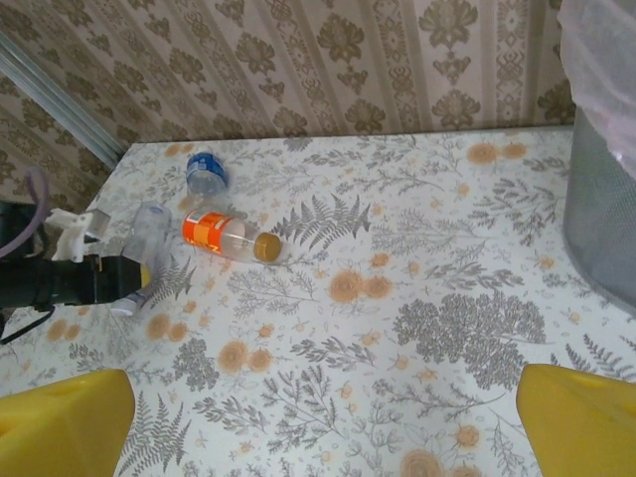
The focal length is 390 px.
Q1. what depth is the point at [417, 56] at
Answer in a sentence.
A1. It's about 20.4 inches away.

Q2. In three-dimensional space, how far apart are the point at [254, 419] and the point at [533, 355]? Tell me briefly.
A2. ~12.2 inches

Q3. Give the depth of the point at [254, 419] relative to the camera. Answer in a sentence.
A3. The point at [254, 419] sits about 17.6 inches away.

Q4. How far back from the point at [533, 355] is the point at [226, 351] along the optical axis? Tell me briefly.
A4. Around 4.9 inches deeper.

